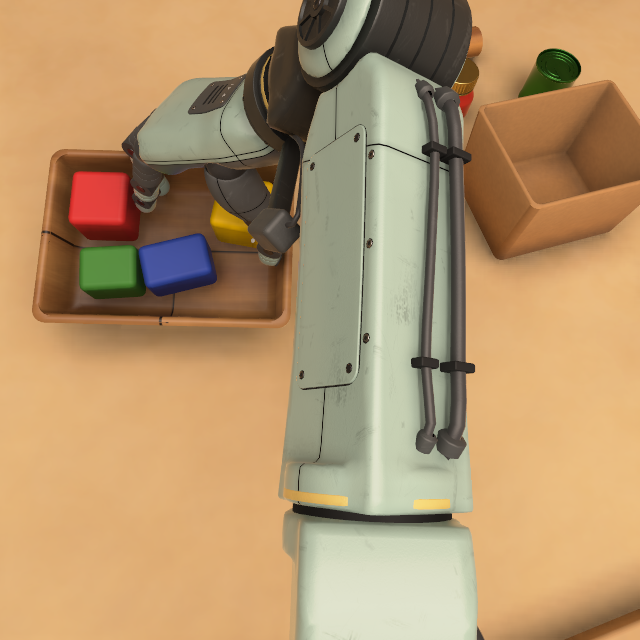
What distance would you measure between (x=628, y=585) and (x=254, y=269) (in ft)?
1.44

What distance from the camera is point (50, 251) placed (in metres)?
0.52

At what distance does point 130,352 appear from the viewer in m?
0.58

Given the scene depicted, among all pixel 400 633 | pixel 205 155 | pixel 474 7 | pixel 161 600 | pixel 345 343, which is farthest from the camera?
pixel 474 7

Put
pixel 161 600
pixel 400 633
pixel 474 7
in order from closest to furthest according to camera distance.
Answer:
1. pixel 400 633
2. pixel 161 600
3. pixel 474 7

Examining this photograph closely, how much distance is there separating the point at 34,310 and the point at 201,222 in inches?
6.57

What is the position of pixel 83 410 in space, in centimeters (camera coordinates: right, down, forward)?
(-21.9, 8.4, 55.1)

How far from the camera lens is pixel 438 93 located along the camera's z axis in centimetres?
26.9

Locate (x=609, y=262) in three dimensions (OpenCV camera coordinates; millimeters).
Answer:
(323, -64, 663)

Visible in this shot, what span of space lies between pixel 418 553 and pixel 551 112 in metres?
0.57

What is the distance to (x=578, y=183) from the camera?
70.0 centimetres

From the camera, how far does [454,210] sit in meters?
0.26

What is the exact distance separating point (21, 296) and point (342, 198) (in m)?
0.45

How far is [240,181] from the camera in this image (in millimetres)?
413

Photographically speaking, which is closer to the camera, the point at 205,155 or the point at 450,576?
the point at 450,576

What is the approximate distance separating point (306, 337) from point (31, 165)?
0.53 metres

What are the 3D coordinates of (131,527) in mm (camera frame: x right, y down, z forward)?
(-163, 179, 513)

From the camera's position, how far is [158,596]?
492 mm

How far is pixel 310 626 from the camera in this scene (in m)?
0.20

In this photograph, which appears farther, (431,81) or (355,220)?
(431,81)

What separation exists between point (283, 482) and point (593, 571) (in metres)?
0.40

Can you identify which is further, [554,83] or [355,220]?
[554,83]

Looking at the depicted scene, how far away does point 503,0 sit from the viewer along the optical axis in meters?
0.83
